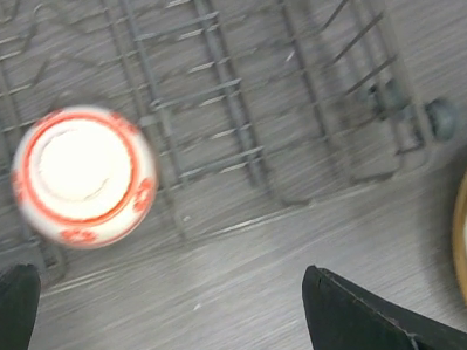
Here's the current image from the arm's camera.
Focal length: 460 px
<question>How far does the small red-and-white patterned bowl @ (83, 177) lie from the point of view of this shot? (Unit: cm)</question>
<answer>31.1 centimeters</answer>
<question>Determine whether the small red-and-white patterned bowl @ (83, 177) is narrower than 5 centimeters. Answer yes or no.</question>
<answer>no</answer>
